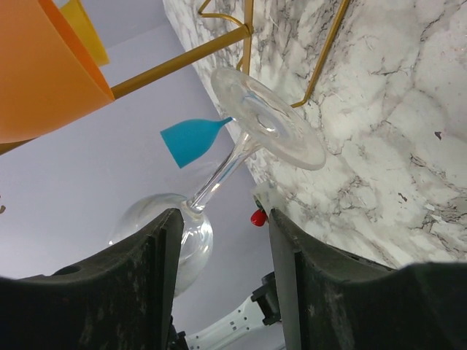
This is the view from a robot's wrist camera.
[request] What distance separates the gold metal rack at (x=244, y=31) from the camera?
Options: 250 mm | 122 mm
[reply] 250 mm
